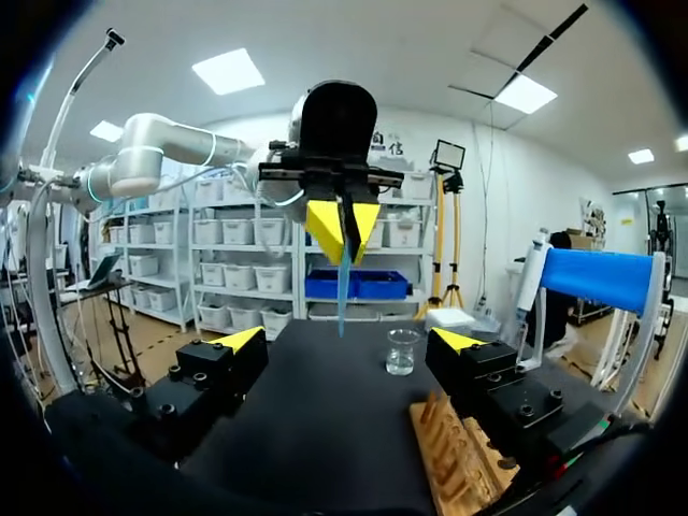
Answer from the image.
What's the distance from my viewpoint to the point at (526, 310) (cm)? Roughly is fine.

29 cm from the camera.

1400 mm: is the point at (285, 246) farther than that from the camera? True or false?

true

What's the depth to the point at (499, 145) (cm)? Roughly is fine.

Roughly 230 cm.

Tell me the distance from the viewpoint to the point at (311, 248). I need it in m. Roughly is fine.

Roughly 1.88 m.

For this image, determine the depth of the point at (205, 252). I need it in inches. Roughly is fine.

93 in.

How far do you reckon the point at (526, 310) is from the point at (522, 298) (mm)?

Around 22 mm, point to point.

